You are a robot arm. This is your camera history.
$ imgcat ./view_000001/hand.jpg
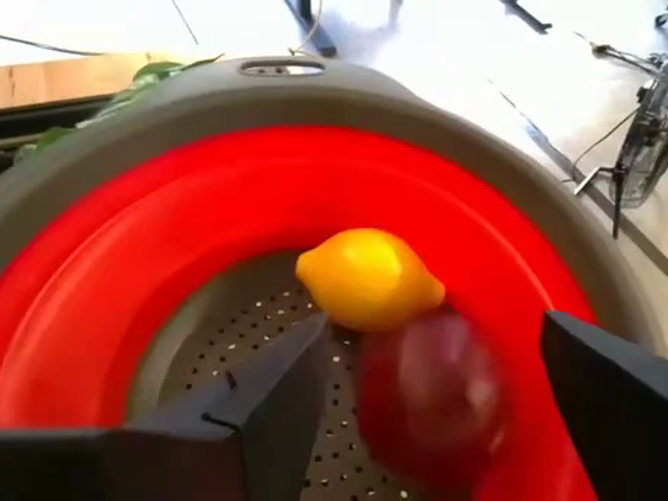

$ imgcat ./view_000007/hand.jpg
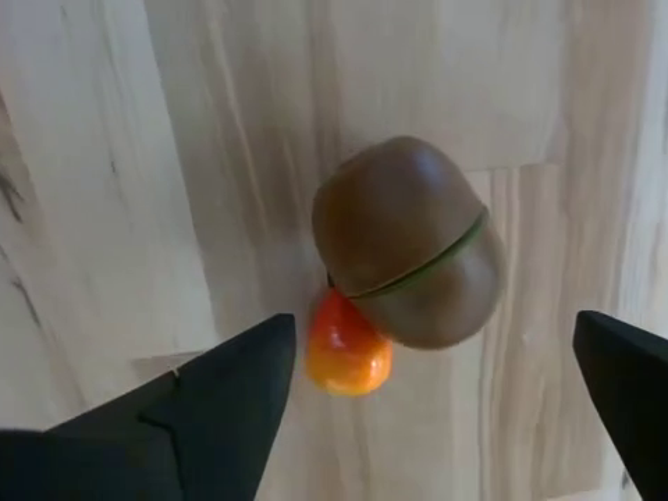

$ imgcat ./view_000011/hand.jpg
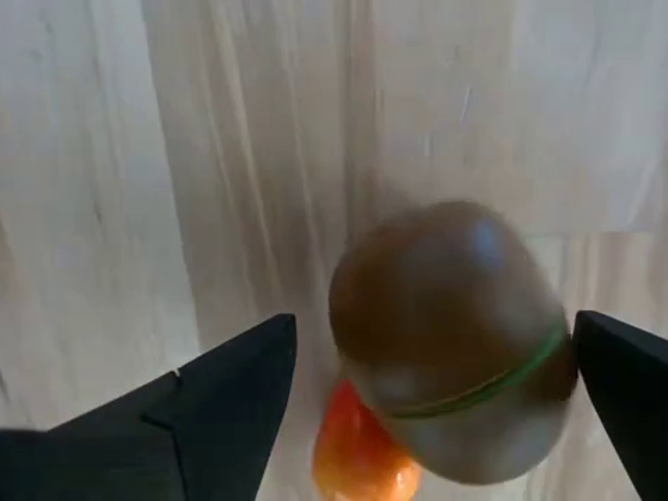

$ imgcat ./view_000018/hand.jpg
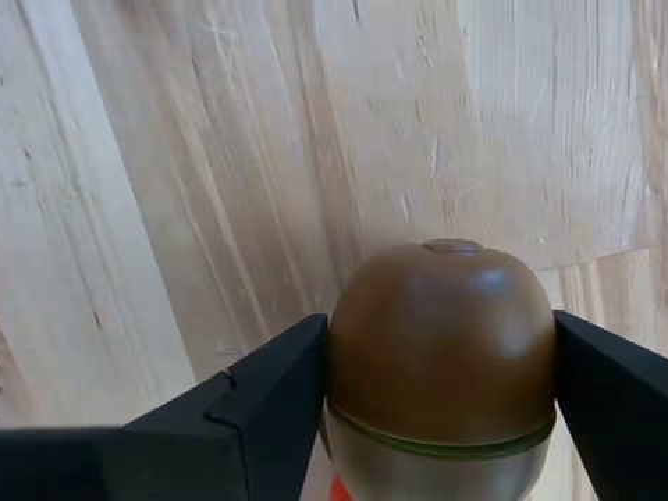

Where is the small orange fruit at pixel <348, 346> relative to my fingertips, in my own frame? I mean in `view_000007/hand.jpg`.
Travel 28 millimetres to the left, 25 millimetres down and 32 millimetres forward.

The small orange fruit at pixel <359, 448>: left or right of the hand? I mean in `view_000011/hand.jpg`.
It's left for the small orange fruit at pixel <359, 448>.

